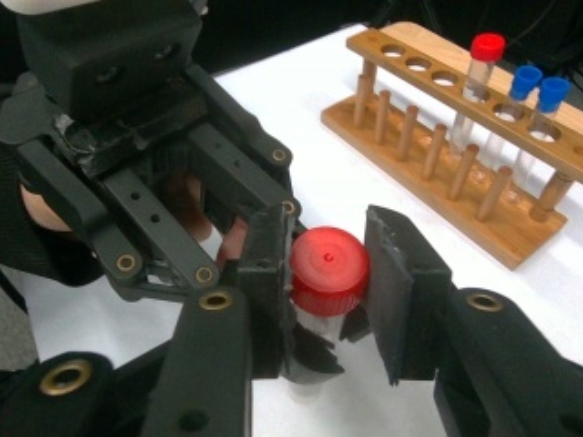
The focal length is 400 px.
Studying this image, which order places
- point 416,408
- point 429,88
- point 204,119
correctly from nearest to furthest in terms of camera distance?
point 204,119 → point 416,408 → point 429,88

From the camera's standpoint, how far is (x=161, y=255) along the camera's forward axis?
0.127 meters

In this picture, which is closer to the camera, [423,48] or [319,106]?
[319,106]

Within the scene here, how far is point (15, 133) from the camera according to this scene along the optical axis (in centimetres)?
13.0

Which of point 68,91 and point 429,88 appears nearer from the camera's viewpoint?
point 68,91

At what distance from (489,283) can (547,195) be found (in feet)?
0.264

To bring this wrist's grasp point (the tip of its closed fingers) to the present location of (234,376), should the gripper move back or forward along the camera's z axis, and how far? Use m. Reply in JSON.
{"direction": "back", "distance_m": 0.063}

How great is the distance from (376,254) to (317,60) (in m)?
0.475

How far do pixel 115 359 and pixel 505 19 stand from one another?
62.39 inches

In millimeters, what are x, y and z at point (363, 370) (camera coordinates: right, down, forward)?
(49, 104, 270)

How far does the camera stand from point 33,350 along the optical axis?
0.949 m

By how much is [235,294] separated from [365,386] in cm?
22.7

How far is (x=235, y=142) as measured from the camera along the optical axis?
15.7 cm

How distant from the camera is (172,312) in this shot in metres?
0.302

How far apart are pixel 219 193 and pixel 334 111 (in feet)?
0.965

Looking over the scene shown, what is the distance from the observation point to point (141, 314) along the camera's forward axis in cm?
30.2

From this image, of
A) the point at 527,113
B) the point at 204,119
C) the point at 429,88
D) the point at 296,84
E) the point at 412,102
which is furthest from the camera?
the point at 296,84

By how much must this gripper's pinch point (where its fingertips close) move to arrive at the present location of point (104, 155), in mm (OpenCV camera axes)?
(-70, -27, 19)

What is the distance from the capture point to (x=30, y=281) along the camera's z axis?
323mm

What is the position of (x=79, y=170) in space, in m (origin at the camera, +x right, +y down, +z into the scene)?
(-0.073, -0.017, 0.136)

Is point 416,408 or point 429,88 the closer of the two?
point 416,408

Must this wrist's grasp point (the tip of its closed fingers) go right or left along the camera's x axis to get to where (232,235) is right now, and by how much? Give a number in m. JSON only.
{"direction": "left", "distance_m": 0.033}

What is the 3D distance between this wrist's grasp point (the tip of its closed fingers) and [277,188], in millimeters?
41

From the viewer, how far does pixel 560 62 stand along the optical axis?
143.2cm

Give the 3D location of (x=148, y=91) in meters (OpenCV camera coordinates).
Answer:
(-0.053, -0.047, 0.146)

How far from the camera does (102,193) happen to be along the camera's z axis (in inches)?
5.31

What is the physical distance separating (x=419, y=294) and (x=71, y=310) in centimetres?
31.1
